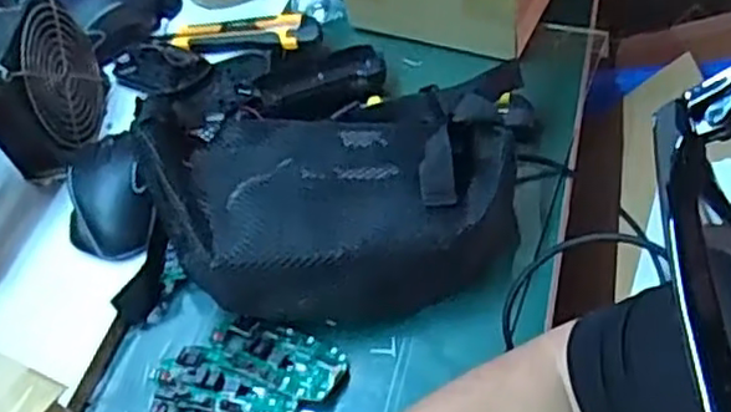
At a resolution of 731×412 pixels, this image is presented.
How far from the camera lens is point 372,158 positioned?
1.916ft

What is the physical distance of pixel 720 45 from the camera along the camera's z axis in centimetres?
92.4

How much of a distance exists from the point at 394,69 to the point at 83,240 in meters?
0.283

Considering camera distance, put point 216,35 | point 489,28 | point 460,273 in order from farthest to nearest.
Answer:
point 216,35
point 489,28
point 460,273

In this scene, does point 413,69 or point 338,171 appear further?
point 413,69

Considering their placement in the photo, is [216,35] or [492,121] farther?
[216,35]

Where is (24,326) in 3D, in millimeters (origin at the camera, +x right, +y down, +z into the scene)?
(-236, 84, 605)

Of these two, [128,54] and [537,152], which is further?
[128,54]

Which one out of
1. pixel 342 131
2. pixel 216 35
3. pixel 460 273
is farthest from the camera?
pixel 216 35

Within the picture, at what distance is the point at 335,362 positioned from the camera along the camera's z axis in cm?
53.6

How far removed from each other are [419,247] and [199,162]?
0.169m

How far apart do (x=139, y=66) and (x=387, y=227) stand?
1.114 feet

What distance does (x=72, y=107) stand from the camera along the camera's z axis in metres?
0.682

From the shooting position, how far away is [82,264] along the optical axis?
616 mm

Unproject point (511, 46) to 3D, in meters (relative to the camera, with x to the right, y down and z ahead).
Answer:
(0.131, -0.142, 0.697)

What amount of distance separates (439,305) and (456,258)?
3.9 centimetres

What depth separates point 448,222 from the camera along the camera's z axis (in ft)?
1.733

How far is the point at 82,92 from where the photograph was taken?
2.285 ft

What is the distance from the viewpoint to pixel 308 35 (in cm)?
71.6

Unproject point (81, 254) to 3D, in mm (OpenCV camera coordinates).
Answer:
(-204, 35, 620)

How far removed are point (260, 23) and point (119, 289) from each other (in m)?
0.275

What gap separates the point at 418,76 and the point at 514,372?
1.116ft

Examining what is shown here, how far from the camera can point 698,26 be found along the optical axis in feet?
2.930
